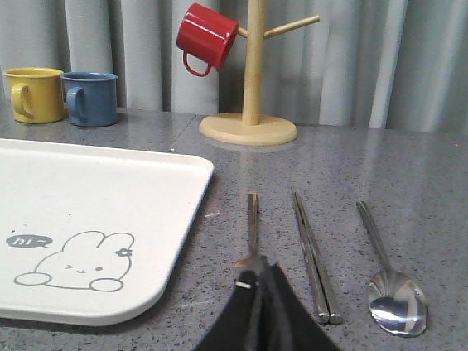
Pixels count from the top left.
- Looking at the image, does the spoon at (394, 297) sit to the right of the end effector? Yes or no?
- Yes
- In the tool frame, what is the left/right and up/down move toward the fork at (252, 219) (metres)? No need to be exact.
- The sideways and vertical offset from the gripper's axis to the fork at (252, 219) is 0.01 m to the left and 0.08 m down.
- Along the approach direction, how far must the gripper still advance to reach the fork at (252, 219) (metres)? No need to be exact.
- About 0.23 m.
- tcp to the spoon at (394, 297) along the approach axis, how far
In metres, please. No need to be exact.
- That'd be 0.13 m.
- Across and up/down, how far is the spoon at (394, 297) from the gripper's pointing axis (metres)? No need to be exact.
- Shift 0.09 m to the right and 0.09 m down.
